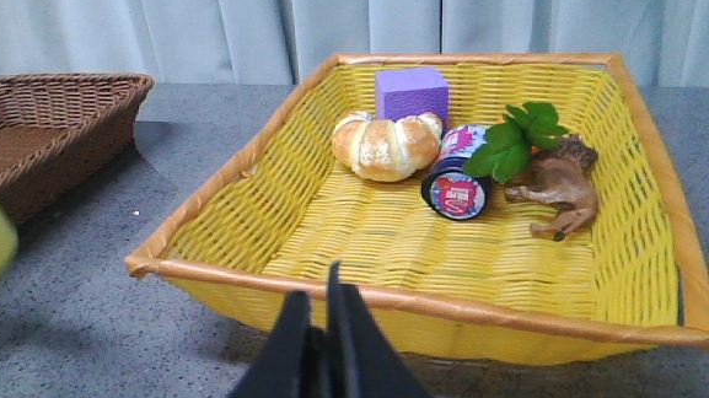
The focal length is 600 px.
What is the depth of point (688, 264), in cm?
29.8
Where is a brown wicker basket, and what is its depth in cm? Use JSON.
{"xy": [33, 134], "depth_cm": 69.8}
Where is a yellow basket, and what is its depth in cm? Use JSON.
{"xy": [476, 288], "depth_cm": 39.1}
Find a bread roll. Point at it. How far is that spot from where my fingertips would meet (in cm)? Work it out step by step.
Where the fingertips would meet: pixel (327, 334), depth ≈ 11.7 cm
Bread roll: pixel (380, 149), depth ≈ 49.6 cm
Ahead = object depth − fingertip depth = 49.6 − 11.7 = 37.9 cm
Right of the fingertips ≈ 5.3 cm
Down from the fingertips ≈ -4.8 cm
Total distance = √(ahead² + right² + down²) = √(37.9² + 5.3² + (-4.8)²) = 38.6 cm
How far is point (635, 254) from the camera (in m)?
0.352
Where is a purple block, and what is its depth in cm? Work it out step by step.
Pixel: (407, 91)
Edge pixels: (376, 97), (447, 97)
Span in pixels = 447 − 376 = 71 px
Physical span ≈ 6.2 cm
Depth = focal length × physical span / span in pixels = 600 × 6.2 / 71 = 52.4 cm
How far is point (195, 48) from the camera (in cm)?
83.4
